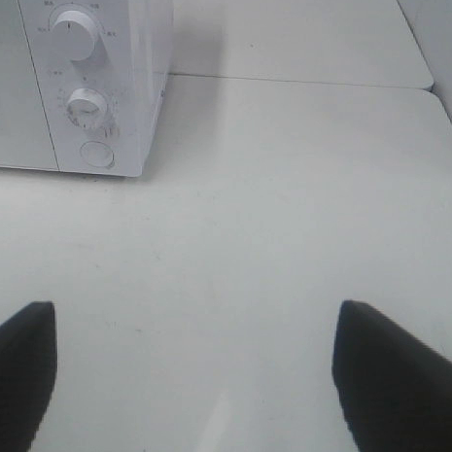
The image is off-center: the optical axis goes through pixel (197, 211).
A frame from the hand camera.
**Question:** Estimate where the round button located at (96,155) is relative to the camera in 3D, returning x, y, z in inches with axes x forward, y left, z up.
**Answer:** [20.5, 4.3, 2.3]

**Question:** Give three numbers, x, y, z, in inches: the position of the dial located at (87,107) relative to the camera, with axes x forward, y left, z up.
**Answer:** [17.9, 4.0, 3.8]

